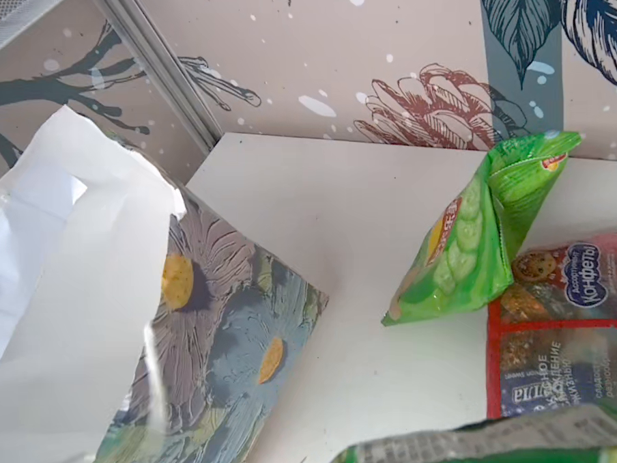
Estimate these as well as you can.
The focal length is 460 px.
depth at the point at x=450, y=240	15.3in.
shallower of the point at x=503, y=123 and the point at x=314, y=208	The point at x=503, y=123.
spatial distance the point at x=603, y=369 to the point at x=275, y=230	17.8in.
